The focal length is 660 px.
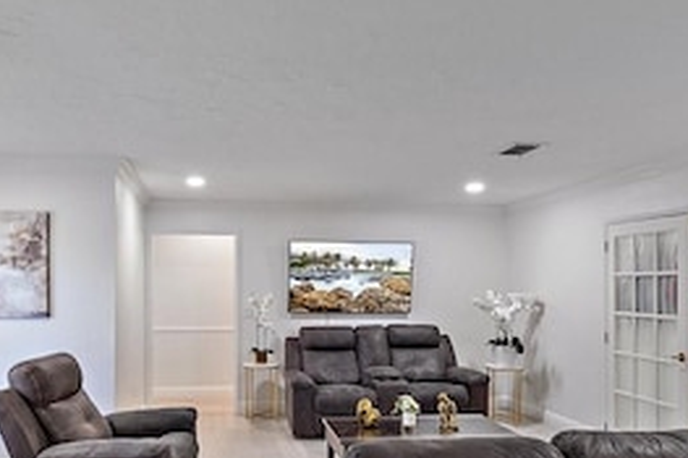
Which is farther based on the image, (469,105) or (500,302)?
(500,302)

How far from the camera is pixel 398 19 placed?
2.44 m

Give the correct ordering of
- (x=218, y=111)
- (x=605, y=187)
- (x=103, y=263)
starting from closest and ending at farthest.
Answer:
(x=218, y=111)
(x=103, y=263)
(x=605, y=187)

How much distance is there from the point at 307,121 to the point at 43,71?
4.85ft

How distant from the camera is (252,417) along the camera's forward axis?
6.77 meters

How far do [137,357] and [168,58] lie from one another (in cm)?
392

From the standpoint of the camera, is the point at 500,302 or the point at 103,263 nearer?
the point at 103,263

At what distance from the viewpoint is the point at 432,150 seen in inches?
186

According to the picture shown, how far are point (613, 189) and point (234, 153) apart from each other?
11.0 feet

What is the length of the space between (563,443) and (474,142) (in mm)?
2770

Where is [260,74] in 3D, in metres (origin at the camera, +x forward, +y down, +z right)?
(2.99, -0.68, -0.40)

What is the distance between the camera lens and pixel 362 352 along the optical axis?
6792 millimetres

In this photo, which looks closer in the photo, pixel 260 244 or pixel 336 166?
pixel 336 166

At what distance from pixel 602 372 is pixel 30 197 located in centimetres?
498

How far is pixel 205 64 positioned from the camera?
2.83 meters

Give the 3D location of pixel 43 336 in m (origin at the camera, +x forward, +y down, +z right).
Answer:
(4.52, 0.79, -2.20)

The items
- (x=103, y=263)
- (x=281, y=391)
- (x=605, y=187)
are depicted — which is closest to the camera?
(x=103, y=263)

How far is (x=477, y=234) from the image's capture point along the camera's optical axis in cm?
785

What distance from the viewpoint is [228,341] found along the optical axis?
26.5 feet

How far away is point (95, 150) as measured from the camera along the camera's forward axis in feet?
14.5

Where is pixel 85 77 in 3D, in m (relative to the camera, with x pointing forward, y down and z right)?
(2.94, -0.68, -1.19)

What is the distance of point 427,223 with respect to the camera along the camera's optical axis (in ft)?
25.3

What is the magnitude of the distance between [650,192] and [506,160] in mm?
1208
